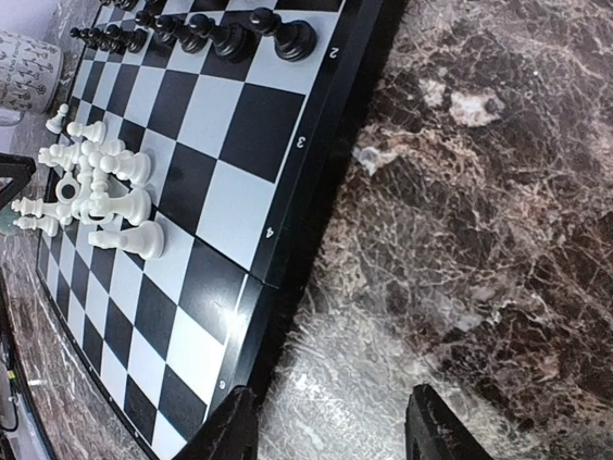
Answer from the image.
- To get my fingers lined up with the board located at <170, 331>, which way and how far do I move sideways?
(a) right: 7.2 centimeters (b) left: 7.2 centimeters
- (b) left: 7.2 centimeters
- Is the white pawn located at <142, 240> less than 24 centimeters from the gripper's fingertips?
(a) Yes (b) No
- (a) Yes
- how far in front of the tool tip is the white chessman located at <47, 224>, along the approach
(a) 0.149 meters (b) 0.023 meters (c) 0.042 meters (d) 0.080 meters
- (a) 0.149 meters
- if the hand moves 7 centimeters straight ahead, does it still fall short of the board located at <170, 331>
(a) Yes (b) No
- (b) No
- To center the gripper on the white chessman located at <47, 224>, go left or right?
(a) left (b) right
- (a) left
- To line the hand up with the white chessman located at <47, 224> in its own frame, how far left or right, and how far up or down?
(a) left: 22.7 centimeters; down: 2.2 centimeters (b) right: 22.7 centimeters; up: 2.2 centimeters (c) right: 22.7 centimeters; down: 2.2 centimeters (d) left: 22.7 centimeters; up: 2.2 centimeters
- (a) left: 22.7 centimeters; down: 2.2 centimeters
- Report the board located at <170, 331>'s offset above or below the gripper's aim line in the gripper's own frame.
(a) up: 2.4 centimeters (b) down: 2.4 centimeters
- (b) down: 2.4 centimeters
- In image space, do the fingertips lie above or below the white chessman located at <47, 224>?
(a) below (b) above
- (a) below
